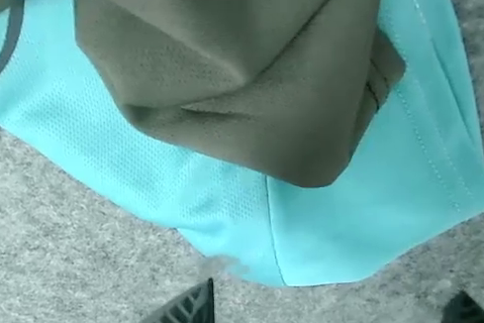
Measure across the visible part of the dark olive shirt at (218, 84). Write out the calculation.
Physical size ≈ 9.5 cm
Endpoints: (106, 84), (392, 84)
Apparent size = 392 - 106 = 286 px
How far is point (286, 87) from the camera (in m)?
0.129
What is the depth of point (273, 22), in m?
0.112
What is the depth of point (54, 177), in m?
0.182
